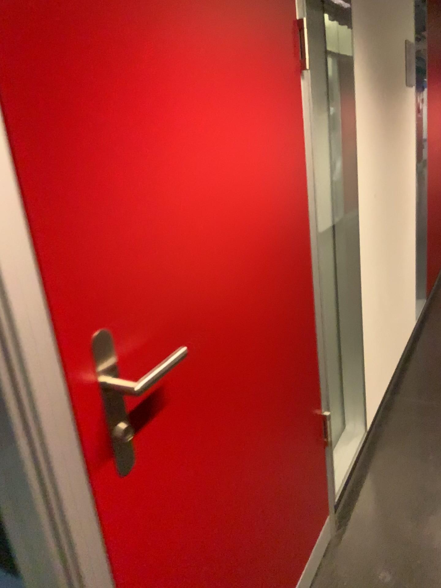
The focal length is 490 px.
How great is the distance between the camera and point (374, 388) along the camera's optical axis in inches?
88.1

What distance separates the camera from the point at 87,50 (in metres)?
0.64

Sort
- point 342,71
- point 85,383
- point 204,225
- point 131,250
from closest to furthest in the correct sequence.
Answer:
point 85,383
point 131,250
point 204,225
point 342,71

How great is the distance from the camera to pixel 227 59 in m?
0.96

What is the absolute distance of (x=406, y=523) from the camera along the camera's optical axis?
1733 millimetres

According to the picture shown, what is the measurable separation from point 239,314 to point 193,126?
15.9 inches

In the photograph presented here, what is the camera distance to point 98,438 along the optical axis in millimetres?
694

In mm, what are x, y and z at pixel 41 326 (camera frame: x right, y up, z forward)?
(-216, -47, 596)

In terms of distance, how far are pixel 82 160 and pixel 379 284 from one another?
1995 mm

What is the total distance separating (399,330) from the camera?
278cm

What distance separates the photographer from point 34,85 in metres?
0.57

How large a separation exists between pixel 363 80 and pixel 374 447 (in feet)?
5.04

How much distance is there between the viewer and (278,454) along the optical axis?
1286 mm

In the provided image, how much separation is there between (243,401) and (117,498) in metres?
0.42

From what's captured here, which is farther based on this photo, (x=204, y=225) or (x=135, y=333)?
(x=204, y=225)

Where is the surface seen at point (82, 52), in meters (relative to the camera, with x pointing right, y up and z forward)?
(-0.18, 0.30, 0.63)

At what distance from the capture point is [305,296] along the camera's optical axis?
56.4 inches

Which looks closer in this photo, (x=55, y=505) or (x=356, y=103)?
(x=55, y=505)

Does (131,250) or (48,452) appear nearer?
(48,452)

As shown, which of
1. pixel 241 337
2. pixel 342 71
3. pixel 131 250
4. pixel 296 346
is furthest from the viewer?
pixel 342 71

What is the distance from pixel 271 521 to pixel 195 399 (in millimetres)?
560

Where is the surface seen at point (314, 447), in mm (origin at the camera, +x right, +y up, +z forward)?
(301, -508, 1555)

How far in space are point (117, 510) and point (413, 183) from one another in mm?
2552
